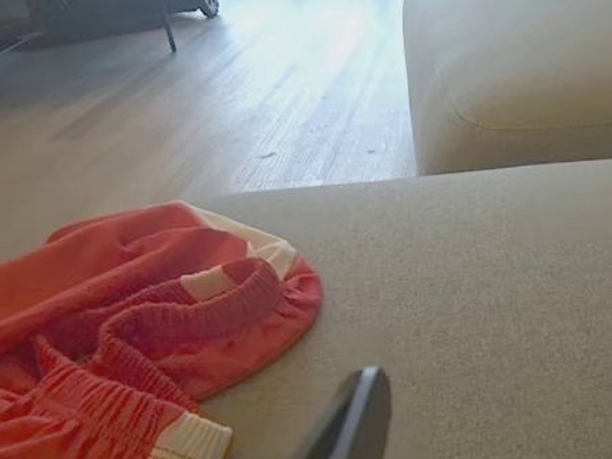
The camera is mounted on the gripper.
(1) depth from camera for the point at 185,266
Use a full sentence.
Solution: The point at 185,266 lies at roughly 35.9 cm from the camera.
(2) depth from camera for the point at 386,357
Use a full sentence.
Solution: The point at 386,357 lies at roughly 28.8 cm from the camera.
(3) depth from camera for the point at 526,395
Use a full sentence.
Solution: The point at 526,395 lies at roughly 24.5 cm from the camera.
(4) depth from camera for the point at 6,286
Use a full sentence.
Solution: The point at 6,286 lies at roughly 35.0 cm from the camera.
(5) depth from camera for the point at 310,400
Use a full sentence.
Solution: The point at 310,400 lies at roughly 27.6 cm from the camera.
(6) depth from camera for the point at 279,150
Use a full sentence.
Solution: The point at 279,150 lies at roughly 168.9 cm from the camera.
